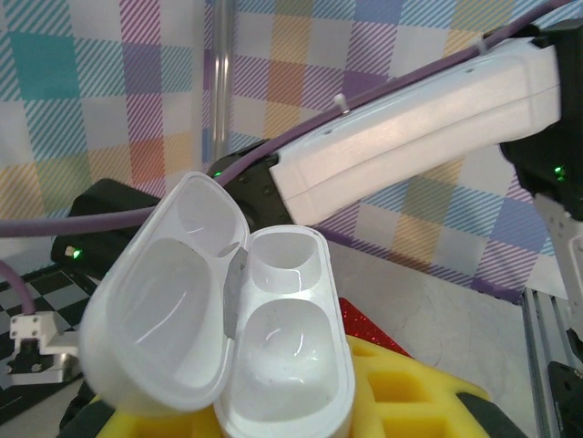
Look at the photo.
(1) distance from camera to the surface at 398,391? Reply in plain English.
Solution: Roughly 68 mm from the viewpoint.
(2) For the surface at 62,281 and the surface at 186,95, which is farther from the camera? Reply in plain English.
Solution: The surface at 186,95 lies farther out.
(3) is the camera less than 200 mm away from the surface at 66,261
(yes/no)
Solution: no
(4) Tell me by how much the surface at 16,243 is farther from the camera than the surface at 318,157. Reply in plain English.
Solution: Around 326 mm deeper.
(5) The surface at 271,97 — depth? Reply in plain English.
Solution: I'd estimate 815 mm.
